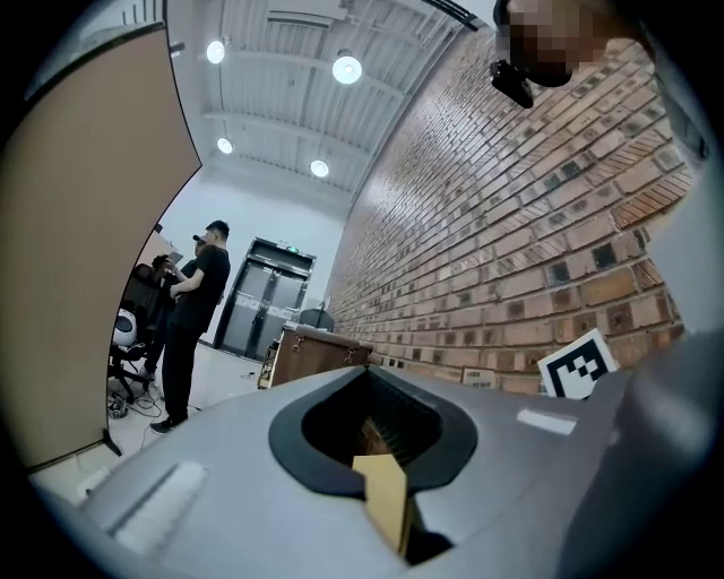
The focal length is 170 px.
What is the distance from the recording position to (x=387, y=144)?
314.9 cm

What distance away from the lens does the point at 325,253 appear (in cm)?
489.7

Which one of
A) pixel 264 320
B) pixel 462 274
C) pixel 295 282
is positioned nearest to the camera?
pixel 462 274

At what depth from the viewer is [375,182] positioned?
9.069 feet

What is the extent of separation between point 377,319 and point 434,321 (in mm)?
493

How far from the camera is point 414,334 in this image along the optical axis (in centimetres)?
66.7

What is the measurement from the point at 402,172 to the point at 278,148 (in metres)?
5.086

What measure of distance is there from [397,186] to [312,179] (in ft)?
16.813

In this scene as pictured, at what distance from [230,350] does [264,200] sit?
14.294ft

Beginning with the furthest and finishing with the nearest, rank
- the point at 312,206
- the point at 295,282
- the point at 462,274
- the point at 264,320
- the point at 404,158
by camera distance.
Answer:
the point at 312,206 > the point at 295,282 > the point at 264,320 > the point at 404,158 > the point at 462,274

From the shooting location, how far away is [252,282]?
4.053 m

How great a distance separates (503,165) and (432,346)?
27.35 inches

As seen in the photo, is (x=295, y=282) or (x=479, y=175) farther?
(x=295, y=282)

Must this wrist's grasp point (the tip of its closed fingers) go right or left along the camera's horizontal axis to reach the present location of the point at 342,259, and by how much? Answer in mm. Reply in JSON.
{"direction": "left", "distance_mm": 419}

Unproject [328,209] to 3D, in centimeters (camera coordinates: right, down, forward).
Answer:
(-111.9, -249.5, 525.3)

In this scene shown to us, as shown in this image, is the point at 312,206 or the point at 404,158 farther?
the point at 312,206

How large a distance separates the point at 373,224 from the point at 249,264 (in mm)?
3895

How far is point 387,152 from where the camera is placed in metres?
2.702

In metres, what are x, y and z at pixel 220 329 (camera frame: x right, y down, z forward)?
(-3.570, 1.099, 3.469)

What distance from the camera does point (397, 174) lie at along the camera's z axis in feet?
5.300

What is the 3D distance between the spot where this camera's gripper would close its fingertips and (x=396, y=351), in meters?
0.695

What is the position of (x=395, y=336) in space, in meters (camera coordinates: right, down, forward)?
(0.156, 0.243, 0.791)

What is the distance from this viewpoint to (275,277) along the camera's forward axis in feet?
14.117

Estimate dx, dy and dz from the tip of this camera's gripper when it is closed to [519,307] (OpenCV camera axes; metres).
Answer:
(0.363, -0.003, 0.208)

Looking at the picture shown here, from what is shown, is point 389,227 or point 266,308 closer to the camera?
point 389,227

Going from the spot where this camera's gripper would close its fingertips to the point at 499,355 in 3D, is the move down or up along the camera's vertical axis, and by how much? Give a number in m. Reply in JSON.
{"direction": "down", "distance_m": 0.115}

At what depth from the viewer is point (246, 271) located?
4.034 meters
